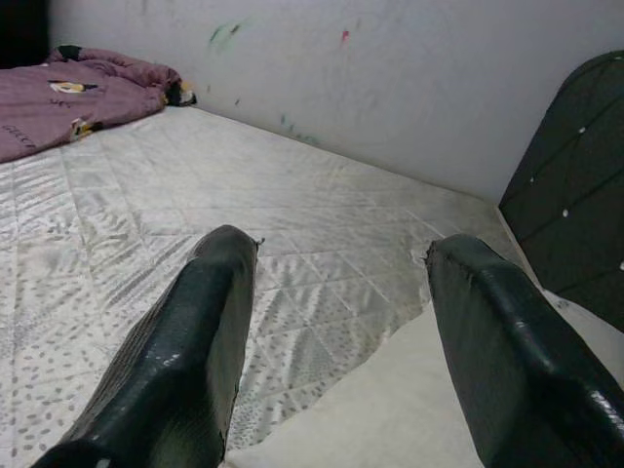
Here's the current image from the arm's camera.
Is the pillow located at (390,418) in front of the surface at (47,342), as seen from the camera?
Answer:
yes
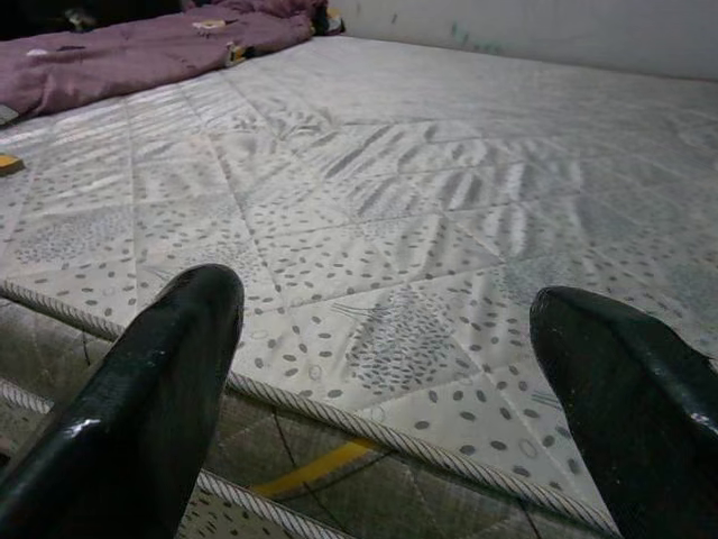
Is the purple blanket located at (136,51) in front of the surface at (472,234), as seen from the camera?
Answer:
no
